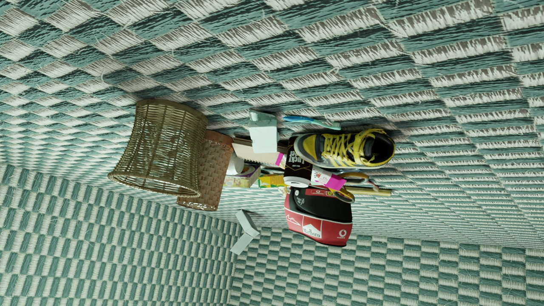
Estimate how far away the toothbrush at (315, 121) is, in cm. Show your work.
Edges: (282, 117), (341, 127)
Physical size across the line of sight ≈ 13.6 cm
Apparent size = sqrt((341 - 282)^2 + (127 - 117)^2) = 60 px
Focal length ≈ 390 px
Distance from the camera = focal length * physical size / apparent size = 390 * 13.6 / 60 = 88.4 cm
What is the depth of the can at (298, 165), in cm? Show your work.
Edges: (297, 136), (291, 186)
Physical size across the line of sight ≈ 13.2 cm
Apparent size = sqrt((297 - 291)^2 + (186 - 136)^2) = 50 px
Distance from the camera = focal length * physical size / apparent size = 390 * 13.2 / 50 = 103.0 cm
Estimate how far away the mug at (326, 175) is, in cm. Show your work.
Edges: (311, 171), (345, 182)
Physical size across the line of sight ≈ 10.8 cm
Apparent size = sqrt((345 - 311)^2 + (182 - 171)^2) = 36 px
Distance from the camera = focal length * physical size / apparent size = 390 * 10.8 / 36 = 117.0 cm
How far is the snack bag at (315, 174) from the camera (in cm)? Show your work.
Edges: (276, 163), (341, 188)
Physical size across the line of sight ≈ 19.4 cm
Apparent size = sqrt((341 - 276)^2 + (188 - 163)^2) = 70 px
Distance from the camera = focal length * physical size / apparent size = 390 * 19.4 / 70 = 108.1 cm
